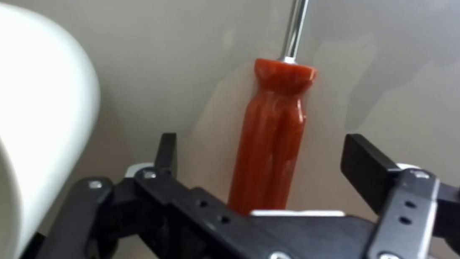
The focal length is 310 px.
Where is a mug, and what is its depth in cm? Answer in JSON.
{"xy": [32, 78], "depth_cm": 8.1}
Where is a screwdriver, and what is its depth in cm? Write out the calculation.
Position in the image: (272, 137)
Edge pixels: (257, 80), (306, 90)
Size in the image = sqrt((306 - 257)^2 + (90 - 80)^2) = 50 px
Actual size: about 2.3 cm
Depth = focal length * actual size / size in the image = 310 * 2.3 / 50 = 14.3 cm
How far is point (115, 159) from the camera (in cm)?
17.2
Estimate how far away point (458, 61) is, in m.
0.170
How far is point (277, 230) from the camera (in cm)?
8.8
